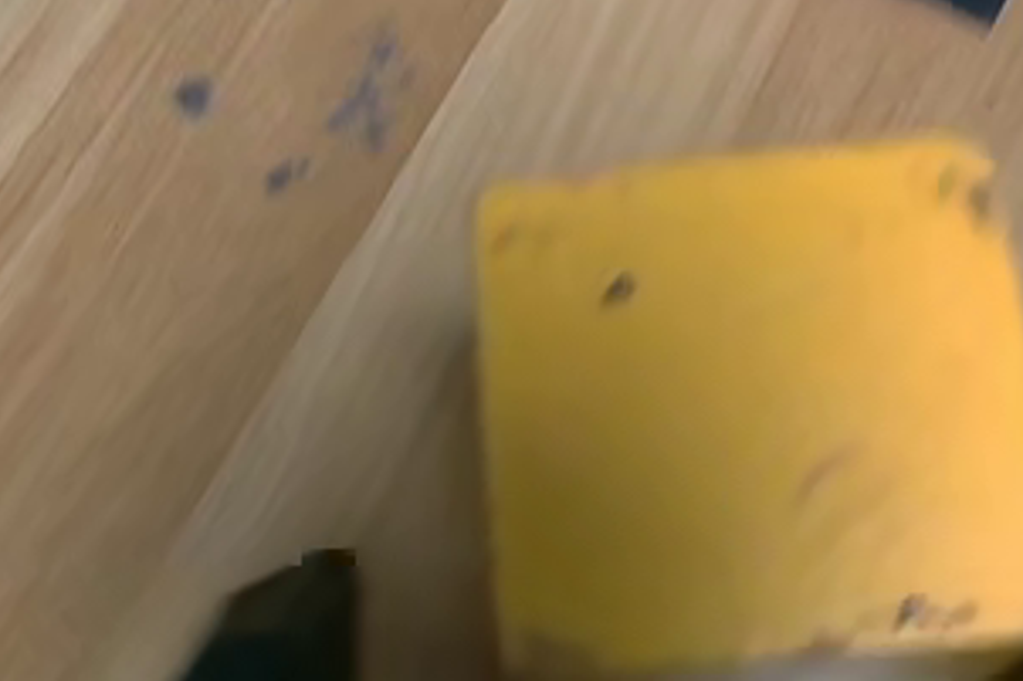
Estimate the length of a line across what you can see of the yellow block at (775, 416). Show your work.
Actual size ≈ 3.9 cm
Edge pixels: (758, 157), (792, 657)
Size in the image = √((792 - 758)² + (657 - 157)²) = 501 px
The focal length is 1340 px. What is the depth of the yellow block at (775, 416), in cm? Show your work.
Distance from the camera = focal length × actual size / size in the image = 1340 × 3.9 / 501 = 10.4 cm
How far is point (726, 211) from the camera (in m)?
0.104
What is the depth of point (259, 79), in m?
0.142
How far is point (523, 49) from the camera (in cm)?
14.2
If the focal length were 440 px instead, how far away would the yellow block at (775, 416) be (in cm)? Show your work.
Distance from the camera = focal length × actual size / size in the image = 440 × 3.9 / 501 = 3.4 cm
